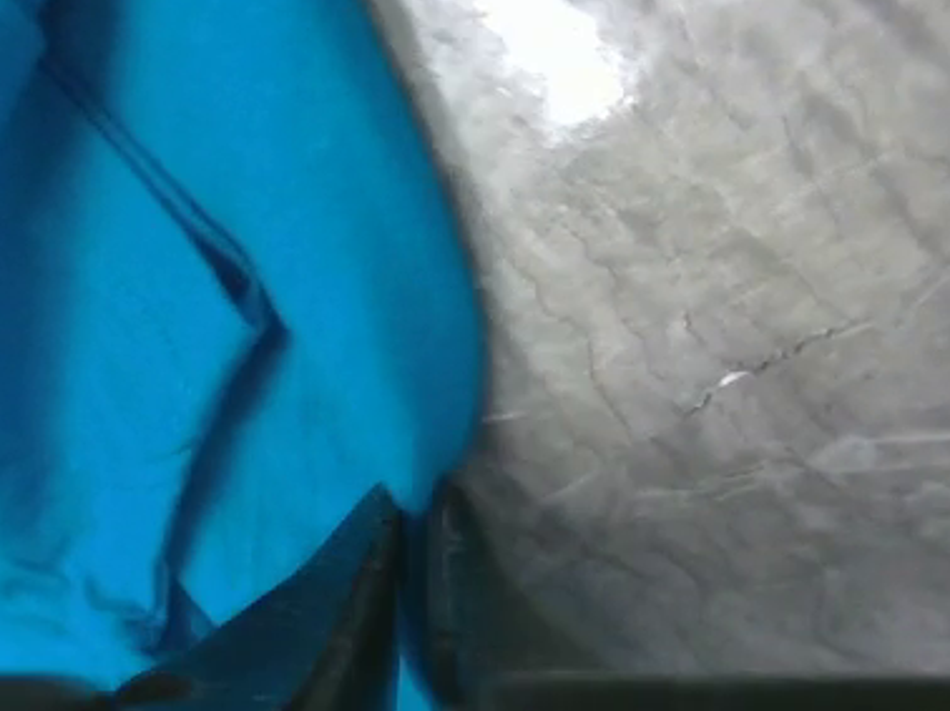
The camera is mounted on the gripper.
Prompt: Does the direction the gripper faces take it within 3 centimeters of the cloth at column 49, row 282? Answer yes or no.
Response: No.

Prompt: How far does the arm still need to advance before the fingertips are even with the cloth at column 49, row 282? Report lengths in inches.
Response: 1.1 inches.

